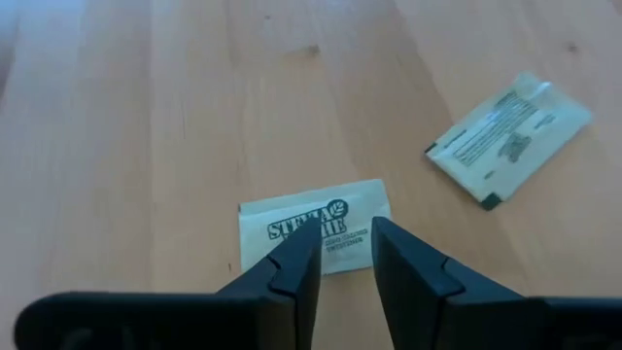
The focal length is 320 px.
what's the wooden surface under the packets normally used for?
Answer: it looks like a tabletop, which is normally used for putting things on, like food or work.
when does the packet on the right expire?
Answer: i can't tell its expiry date from this photo.
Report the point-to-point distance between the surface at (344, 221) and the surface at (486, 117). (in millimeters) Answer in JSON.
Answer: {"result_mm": 77}
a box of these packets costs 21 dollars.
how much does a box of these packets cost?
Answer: 21 dollars
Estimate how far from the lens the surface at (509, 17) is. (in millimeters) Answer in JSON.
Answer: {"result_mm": 157}
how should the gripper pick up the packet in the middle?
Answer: grip it gently by its edges so the thin paper doesn't tear or burst.
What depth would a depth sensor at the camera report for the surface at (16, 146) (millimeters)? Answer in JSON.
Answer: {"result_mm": 180}
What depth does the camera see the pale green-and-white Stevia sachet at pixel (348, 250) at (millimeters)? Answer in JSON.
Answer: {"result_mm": 125}
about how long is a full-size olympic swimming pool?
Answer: an olympic swimming pool is 50 metres long.
